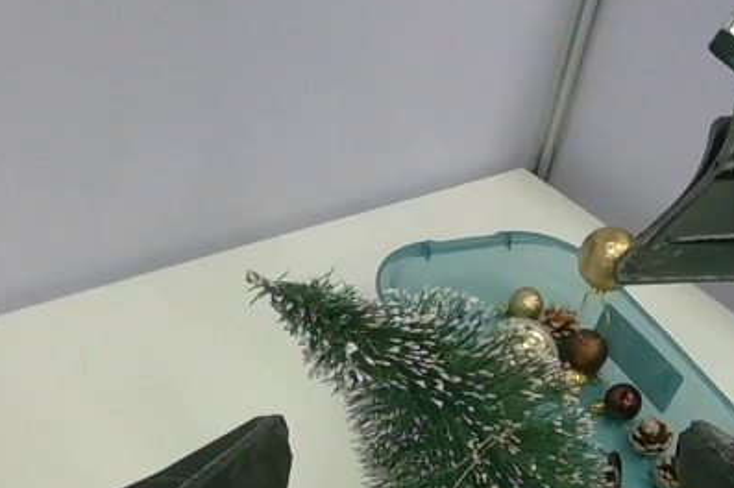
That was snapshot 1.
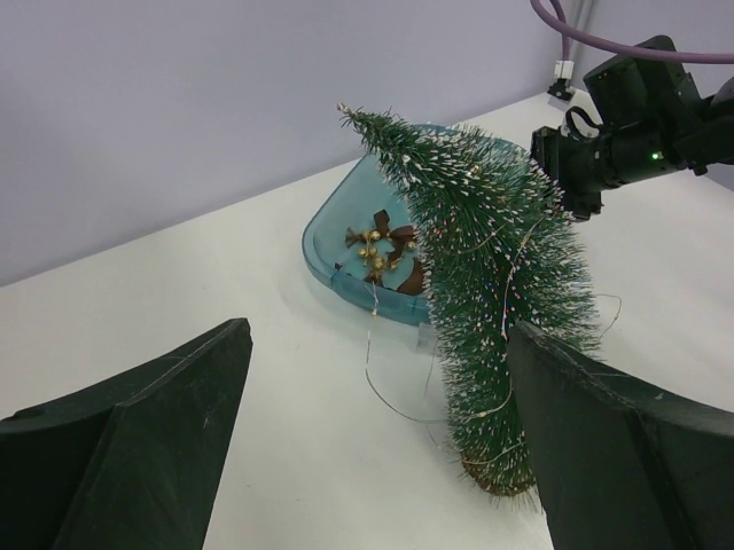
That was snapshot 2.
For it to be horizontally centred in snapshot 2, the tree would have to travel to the left.
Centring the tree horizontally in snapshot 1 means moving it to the left.
